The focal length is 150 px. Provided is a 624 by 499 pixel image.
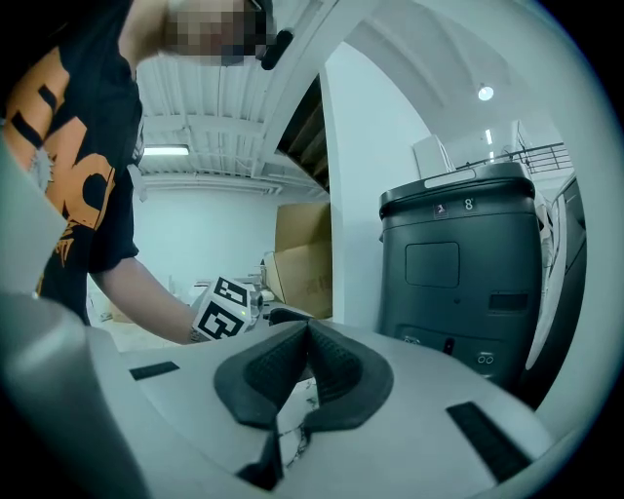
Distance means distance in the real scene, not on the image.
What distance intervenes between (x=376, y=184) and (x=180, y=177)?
3.430m

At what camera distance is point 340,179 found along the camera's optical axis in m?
0.674

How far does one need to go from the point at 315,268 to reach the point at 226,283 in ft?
2.190

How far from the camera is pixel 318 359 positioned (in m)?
0.087

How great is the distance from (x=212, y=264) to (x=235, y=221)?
106.6 cm

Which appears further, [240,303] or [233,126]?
[233,126]

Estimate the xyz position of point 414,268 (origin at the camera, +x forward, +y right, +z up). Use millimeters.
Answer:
(390, 317, -73)

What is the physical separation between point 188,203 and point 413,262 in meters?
3.811

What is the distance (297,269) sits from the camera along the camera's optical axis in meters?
0.809

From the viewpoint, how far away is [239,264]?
3039mm

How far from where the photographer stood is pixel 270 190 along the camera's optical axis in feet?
10.697

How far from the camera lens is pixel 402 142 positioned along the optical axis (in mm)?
1065

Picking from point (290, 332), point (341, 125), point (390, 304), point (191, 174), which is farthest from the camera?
point (191, 174)

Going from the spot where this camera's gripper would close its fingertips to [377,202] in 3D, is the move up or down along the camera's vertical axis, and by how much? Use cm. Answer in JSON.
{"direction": "up", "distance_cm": 29.9}

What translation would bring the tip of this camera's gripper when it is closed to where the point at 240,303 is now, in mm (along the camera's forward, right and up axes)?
(78, -91, -29)

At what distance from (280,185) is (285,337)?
11.232 ft

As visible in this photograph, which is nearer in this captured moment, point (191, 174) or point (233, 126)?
point (233, 126)

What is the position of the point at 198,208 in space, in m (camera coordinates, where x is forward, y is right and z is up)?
(2.695, -2.440, 0.797)

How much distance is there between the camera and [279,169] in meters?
2.721

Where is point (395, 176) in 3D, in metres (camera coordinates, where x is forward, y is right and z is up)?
(0.914, 0.606, 0.487)

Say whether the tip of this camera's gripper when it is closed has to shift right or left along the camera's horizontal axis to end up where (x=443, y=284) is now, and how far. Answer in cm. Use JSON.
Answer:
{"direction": "right", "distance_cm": 37.1}

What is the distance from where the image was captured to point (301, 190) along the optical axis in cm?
376.3

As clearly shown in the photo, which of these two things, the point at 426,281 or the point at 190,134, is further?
the point at 190,134

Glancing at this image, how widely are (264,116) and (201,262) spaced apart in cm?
292.7

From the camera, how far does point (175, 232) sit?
246.0 centimetres

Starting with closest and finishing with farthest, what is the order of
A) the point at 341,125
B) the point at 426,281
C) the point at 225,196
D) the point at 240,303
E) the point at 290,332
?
the point at 290,332 < the point at 240,303 < the point at 426,281 < the point at 341,125 < the point at 225,196

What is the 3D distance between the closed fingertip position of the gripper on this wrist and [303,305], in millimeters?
762
